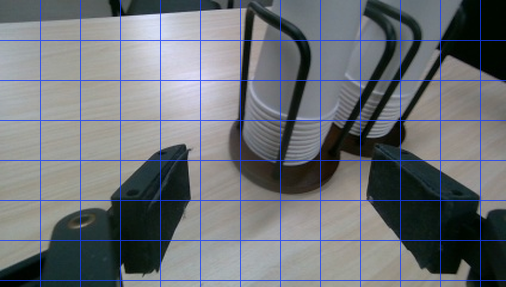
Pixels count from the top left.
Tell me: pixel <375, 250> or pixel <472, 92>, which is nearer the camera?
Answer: pixel <375, 250>
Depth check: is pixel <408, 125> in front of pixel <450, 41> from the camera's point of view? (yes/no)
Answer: no
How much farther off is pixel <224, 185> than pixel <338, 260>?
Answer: 3.3 cm
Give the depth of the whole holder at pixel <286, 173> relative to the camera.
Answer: 21.9 cm
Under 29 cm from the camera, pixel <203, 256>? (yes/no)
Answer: yes
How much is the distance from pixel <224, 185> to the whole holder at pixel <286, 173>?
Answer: 5.3 cm
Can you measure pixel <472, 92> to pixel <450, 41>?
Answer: 23.3 cm
